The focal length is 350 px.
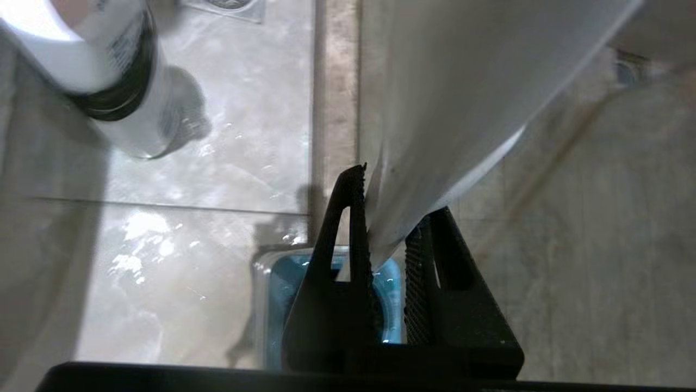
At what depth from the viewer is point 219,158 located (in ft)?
1.294

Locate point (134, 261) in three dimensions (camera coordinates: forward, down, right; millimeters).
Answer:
(351, 65, -219)

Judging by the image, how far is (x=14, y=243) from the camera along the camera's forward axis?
1.053ft

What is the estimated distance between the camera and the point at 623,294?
562 millimetres

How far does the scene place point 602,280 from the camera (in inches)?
21.74

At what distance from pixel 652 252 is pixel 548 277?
24.9 cm

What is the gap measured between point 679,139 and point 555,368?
541mm

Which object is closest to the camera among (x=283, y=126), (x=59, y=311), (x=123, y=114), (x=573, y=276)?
(x=123, y=114)

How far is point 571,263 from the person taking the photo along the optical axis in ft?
1.760

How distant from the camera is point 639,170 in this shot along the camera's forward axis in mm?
625

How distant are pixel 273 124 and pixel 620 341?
622 millimetres

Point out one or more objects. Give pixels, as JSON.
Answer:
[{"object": "toilet brush", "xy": [462, 109]}]

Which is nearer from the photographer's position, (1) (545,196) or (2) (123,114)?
(2) (123,114)

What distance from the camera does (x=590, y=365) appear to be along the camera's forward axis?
1.694 feet

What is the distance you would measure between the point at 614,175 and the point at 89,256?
76.9cm

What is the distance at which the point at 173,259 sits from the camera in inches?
14.30

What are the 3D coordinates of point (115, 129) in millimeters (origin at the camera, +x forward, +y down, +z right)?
(273, -54, -185)

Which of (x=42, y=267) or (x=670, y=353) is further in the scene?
(x=670, y=353)
